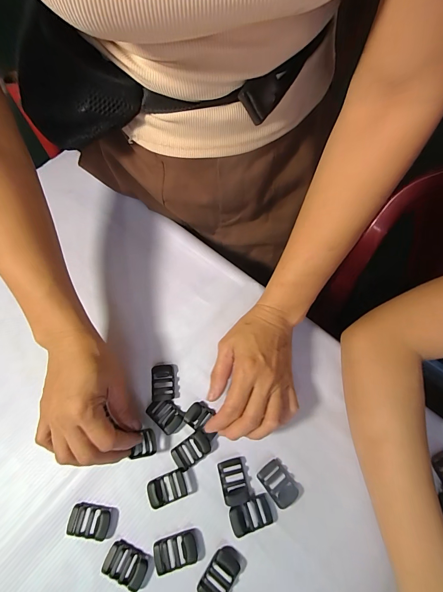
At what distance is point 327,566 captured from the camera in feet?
0.877

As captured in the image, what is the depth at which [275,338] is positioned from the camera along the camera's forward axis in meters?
0.294

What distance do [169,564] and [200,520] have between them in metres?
0.042

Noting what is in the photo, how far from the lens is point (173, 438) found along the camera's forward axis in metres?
0.311

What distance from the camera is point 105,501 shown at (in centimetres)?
28.8

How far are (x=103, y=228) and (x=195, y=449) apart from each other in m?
0.319

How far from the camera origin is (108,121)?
0.283 metres

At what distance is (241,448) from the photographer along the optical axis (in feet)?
1.012

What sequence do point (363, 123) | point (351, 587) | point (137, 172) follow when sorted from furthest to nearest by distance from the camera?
point (137, 172)
point (351, 587)
point (363, 123)

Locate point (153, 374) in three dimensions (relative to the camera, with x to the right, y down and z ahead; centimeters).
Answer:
(-7.6, 8.8, 33.4)

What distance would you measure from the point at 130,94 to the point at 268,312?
241 millimetres

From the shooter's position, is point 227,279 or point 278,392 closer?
point 278,392

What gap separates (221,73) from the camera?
240 mm

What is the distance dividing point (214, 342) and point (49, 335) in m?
0.169

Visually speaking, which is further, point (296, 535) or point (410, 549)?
point (296, 535)

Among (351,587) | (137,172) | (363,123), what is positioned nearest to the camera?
(363,123)

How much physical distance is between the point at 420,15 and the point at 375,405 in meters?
0.293

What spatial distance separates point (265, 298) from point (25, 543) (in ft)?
1.067

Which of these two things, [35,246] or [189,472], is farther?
[189,472]

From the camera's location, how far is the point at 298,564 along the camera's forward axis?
0.270m

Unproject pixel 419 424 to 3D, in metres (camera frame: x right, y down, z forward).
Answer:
(0.180, 0.117, 0.269)

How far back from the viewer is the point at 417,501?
24.8cm

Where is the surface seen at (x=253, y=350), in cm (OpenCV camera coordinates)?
(3.1, 5.2, 28.2)
